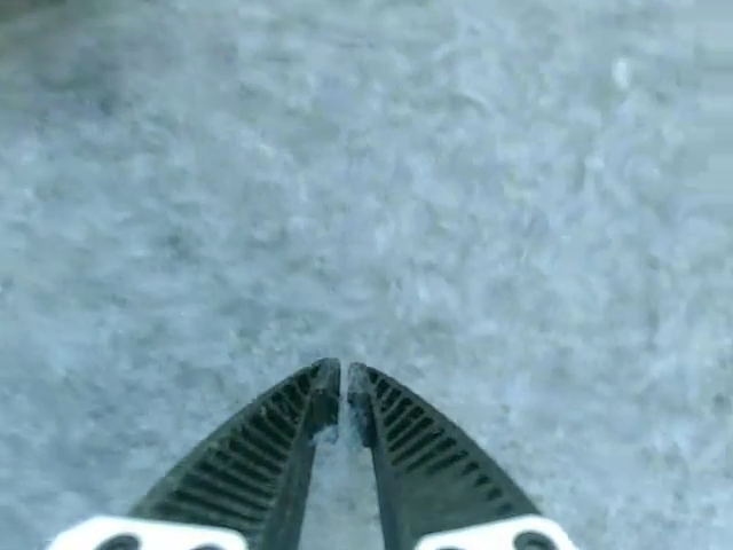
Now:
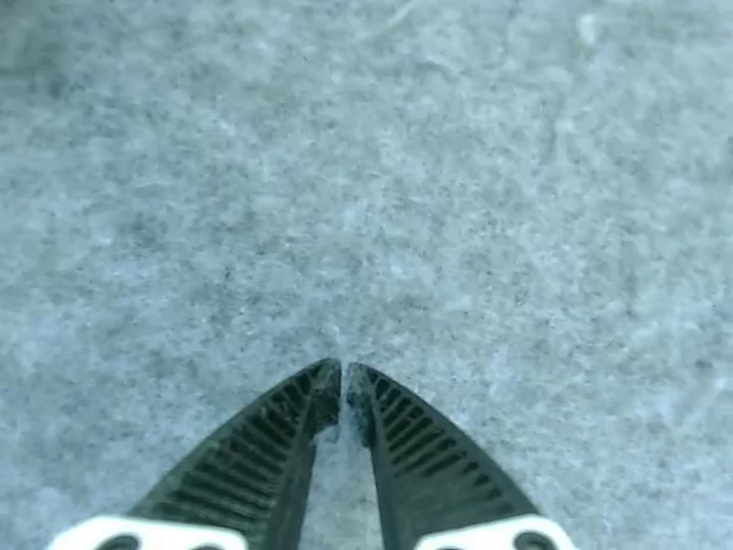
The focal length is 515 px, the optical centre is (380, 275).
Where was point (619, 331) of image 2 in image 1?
[638, 362]
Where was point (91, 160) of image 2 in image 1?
[134, 175]
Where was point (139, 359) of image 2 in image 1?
[168, 368]
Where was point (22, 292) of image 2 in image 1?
[58, 297]
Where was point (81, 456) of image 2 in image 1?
[105, 462]
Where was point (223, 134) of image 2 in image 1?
[263, 155]
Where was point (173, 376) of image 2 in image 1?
[200, 386]
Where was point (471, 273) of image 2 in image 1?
[496, 299]
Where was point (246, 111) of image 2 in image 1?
[285, 135]
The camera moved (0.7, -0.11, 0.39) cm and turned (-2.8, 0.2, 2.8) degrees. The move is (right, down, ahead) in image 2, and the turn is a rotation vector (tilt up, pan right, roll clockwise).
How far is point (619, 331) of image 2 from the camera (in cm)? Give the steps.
In image 1: (638, 362)
Lens distortion: small
Without the rotation = (638, 362) rotated by (2.8, -0.2, -2.8) degrees = (637, 324)
Shift in x = 637 - 619 = 18 px
Pixels from centre = 637 - 380 = 257 px
Depth = (focal length * move right - pixels from centre * move ahead) / shift = (515 * 0.7 - 257 * 0.39) / 18 = (360.5 - 100.23) / 18 = 260.27 / 18 = 14.5 cm
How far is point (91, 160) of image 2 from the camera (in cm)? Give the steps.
In image 1: (134, 175)
Lens distortion: small
Without the rotation = (134, 175) rotated by (2.8, -0.2, -2.8) degrees = (124, 161)
Shift in x = 124 - 91 = 33 px
Pixels from centre = 124 - 380 = -256 px
Depth = (focal length * move right - pixels from centre * move ahead) / shift = (515 * 0.7 - (-256) * 0.39) / 33 = (360.5 - (-99.84)) / 33 = 460.34 / 33 = 13.9 cm
